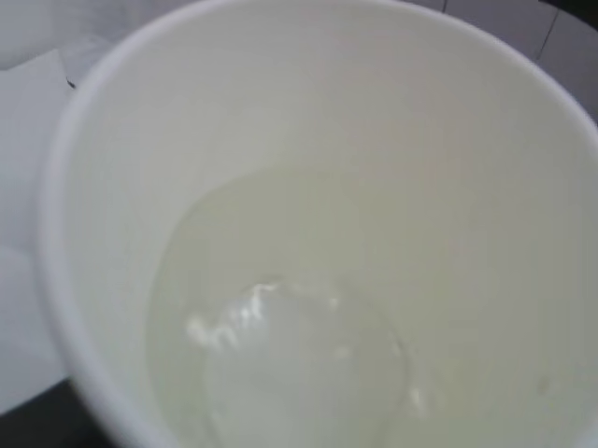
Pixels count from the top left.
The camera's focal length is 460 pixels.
the spot at (27, 208)/the spot at (43, 368) farther from lens	the spot at (27, 208)
sensor-to-spot at (10, 95) distance	42.2 cm
distance from camera to the spot at (27, 266)	27.5 cm
